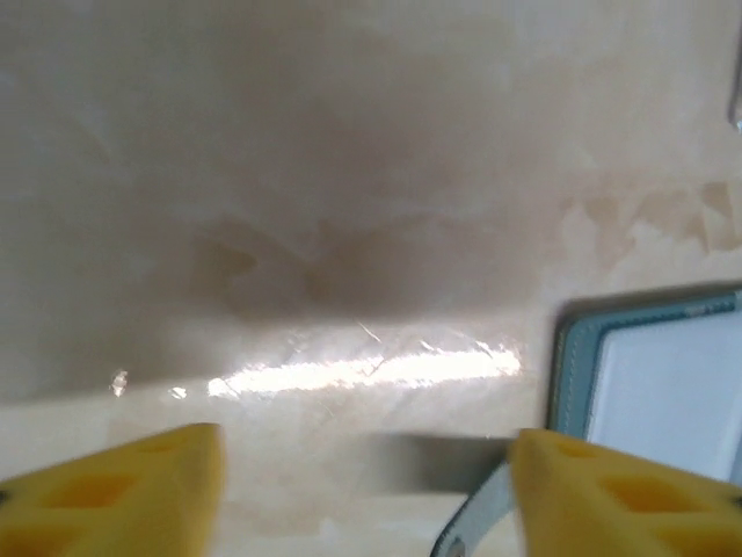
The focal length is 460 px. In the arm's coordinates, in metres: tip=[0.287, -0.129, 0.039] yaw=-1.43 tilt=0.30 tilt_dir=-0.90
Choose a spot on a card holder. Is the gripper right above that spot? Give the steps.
Card holder: at (655, 395)
Spot straight below the gripper: (339, 382)
Offset right in the picture ≈ 0.094 m
Offset up in the picture ≈ -0.012 m
Picture right, in the arm's axes = (cos(yaw), sin(yaw)) = (cos(-1.43), sin(-1.43)) = (0.140, -0.990)
Picture up, in the arm's axes = (-sin(yaw), cos(yaw)) = (0.990, 0.140)
Move = offset right * picture right + offset up * picture up = 0.094 * (0.140, -0.990) + (-0.012) * (0.990, 0.140) = (0.001, -0.095) m
Goal = tip + move = (0.287, -0.129) + (0.001, -0.095) = (0.288, -0.224) m
Length of the move = sqrt(0.001^2 + (-0.095)^2) = 0.095 m
Lined up (within 0.02 m)? 0.095 >= 0.02, so no
